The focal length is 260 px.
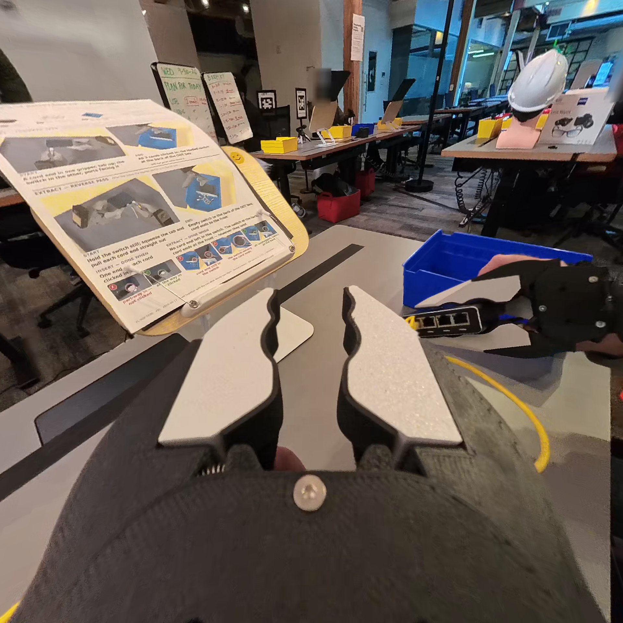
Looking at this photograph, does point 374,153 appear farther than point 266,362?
Yes

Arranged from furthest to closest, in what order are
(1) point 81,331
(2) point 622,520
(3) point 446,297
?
1. (1) point 81,331
2. (2) point 622,520
3. (3) point 446,297

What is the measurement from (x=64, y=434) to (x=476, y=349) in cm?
59.5

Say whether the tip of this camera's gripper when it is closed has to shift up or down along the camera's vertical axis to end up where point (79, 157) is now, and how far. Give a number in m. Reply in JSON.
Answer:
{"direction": "up", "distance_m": 0.195}

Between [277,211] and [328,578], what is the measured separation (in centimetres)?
50.2

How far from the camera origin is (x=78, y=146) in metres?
0.359

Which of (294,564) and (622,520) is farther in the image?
(622,520)

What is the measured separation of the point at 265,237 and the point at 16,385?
1.852 m

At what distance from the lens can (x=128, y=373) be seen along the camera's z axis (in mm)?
492

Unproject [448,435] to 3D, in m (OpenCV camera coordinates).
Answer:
(0.033, 0.030, 0.062)

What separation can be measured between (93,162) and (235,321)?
0.419 meters

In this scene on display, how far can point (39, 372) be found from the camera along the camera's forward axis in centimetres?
146.0

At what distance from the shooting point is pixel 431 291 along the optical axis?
20.07 inches

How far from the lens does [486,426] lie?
6.4cm

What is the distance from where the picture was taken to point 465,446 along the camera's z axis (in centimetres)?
6.0

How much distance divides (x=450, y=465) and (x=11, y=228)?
173.7 cm

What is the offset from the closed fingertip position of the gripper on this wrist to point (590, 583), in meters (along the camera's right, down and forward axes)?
(0.259, 0.264, 0.100)

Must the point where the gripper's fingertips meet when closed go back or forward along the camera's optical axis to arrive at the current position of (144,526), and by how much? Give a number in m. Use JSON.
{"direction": "back", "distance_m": 0.098}

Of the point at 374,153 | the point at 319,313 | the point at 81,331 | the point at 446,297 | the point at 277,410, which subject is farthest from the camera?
the point at 374,153

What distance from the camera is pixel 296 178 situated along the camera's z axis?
469.4cm

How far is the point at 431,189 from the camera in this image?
3.580 m

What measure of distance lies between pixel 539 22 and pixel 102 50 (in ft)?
23.892

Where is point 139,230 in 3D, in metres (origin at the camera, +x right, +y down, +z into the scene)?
(-0.231, -0.108, 0.350)

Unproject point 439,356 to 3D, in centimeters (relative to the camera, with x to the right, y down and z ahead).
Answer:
(4.1, 1.5, 8.5)

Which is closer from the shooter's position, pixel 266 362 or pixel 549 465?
pixel 266 362

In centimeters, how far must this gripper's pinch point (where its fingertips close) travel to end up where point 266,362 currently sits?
6.7

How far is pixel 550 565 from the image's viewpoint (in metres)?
0.044
